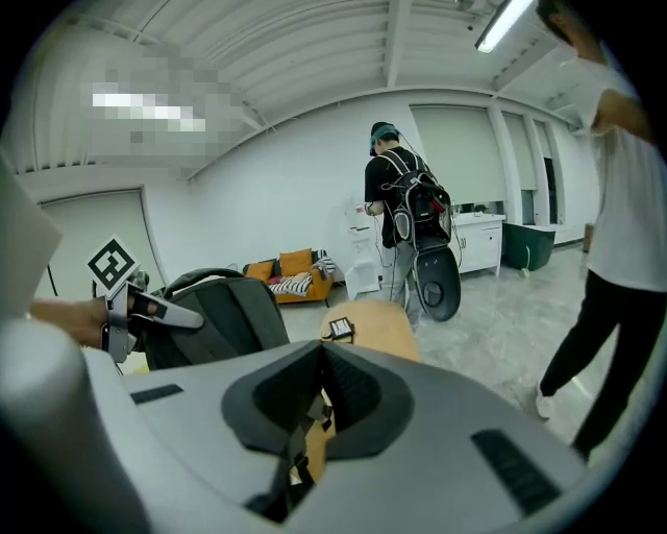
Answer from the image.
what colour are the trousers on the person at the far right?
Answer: The trousers are black.
Please tell me the depth of the point at column 386, row 323 as seen from the camera. [m] Reply in plain English.
Answer: 0.74 m from the camera.
Please tell me the depth of the spot at pixel column 198, row 255 as seen from the camera. [m] Reply in plain English.
Answer: 2.33 m or so.
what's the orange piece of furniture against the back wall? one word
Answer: Sofa
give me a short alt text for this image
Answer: Fisheye gripper view of a white-walled room with two people standing in it.
